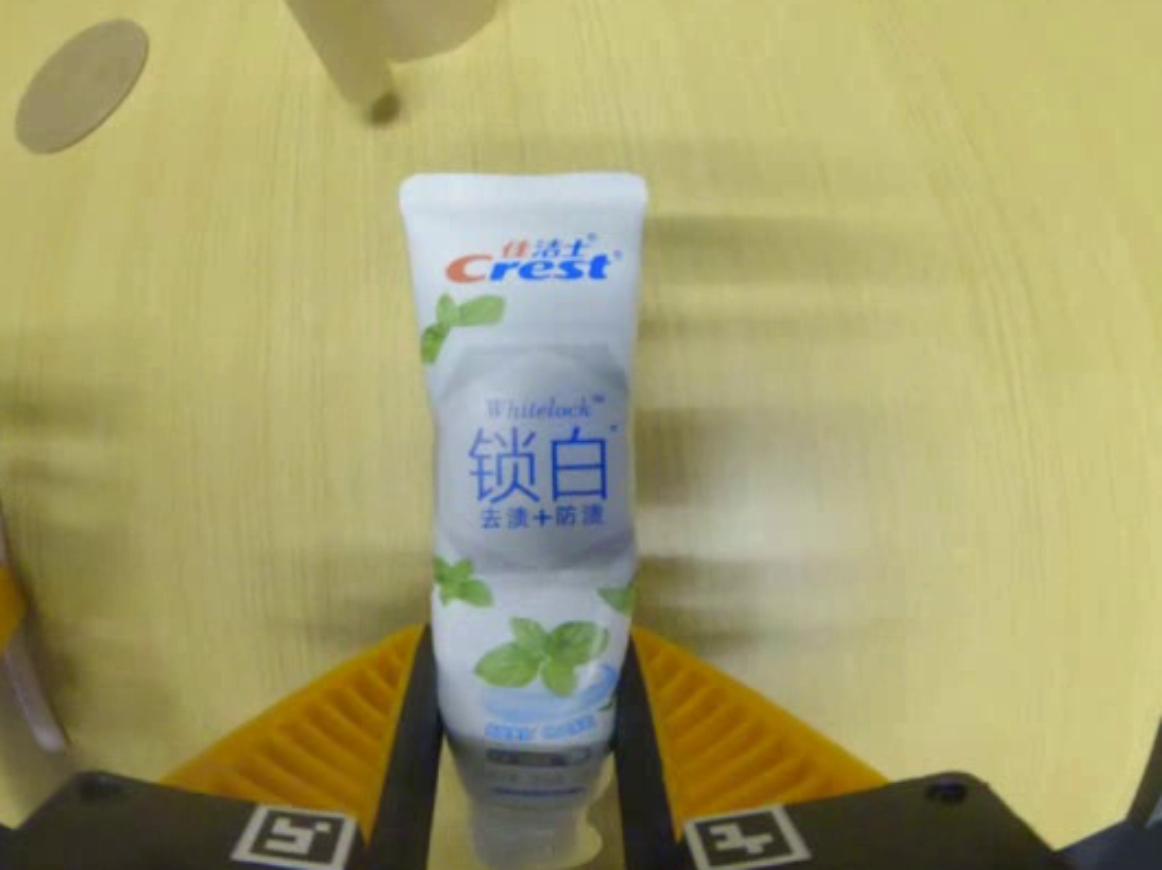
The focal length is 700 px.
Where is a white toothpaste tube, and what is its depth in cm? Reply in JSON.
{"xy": [525, 239], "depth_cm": 12.1}
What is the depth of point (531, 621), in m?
0.111
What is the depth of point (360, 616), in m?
0.211
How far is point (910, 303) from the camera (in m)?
0.219
